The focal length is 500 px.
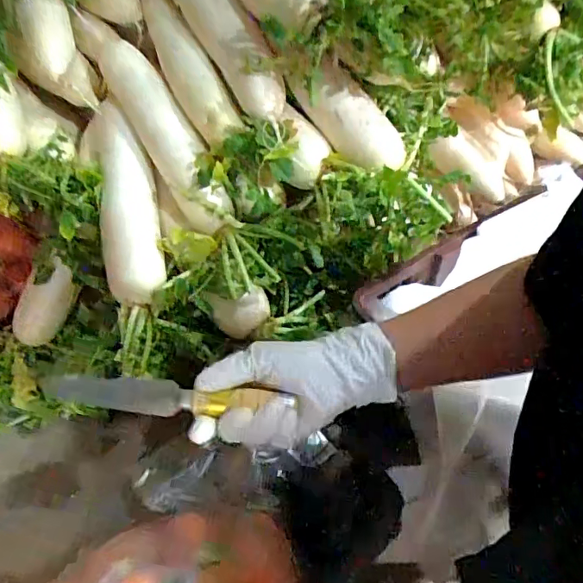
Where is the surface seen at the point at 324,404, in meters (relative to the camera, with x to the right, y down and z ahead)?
(0.028, 0.095, 0.417)

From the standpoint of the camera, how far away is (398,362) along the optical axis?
0.414 m

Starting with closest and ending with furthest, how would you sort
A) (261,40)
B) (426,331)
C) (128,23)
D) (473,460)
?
(426,331), (473,460), (261,40), (128,23)

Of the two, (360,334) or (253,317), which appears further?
(253,317)

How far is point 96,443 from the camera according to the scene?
26.99 inches

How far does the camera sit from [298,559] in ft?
1.520

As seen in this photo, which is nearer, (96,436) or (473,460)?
(473,460)

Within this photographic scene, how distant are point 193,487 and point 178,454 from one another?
0.049 metres

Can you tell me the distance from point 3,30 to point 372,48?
1.403ft

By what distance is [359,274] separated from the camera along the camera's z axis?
2.133 ft

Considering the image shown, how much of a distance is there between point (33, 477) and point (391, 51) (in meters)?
0.686

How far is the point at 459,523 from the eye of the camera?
474 millimetres

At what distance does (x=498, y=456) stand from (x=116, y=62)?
1.968ft

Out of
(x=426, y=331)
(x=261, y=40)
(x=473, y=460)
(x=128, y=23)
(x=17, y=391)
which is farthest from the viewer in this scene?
(x=17, y=391)

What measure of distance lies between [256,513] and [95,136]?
481 millimetres

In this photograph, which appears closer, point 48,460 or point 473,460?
point 473,460

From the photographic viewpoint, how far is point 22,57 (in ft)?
1.995

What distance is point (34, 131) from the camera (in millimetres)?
600

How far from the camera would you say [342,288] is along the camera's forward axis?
66.2 cm

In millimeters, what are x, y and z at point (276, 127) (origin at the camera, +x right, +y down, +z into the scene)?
(-16, -179, 544)

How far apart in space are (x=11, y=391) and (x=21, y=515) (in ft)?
0.534

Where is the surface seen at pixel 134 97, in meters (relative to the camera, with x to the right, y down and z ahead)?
(-0.180, -0.223, 0.576)

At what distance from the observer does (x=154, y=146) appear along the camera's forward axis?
0.582 metres
